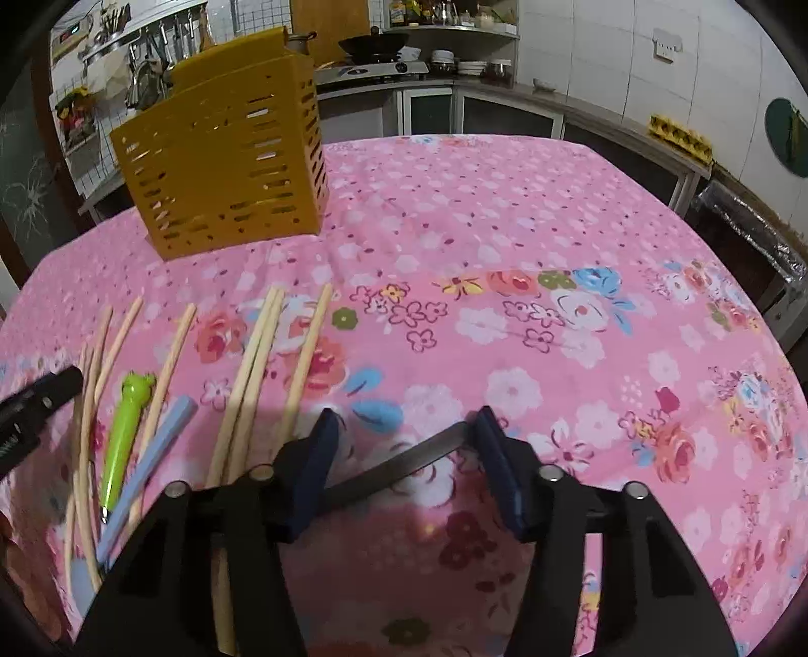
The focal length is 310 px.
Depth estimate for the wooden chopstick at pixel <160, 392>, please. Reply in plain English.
Depth: 12cm.
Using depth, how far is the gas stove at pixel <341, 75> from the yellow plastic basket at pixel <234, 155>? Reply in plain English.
107cm
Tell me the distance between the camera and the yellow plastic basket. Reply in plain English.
About 16cm.
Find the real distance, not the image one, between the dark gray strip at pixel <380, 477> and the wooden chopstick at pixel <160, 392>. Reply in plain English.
Somewhere around 12cm.
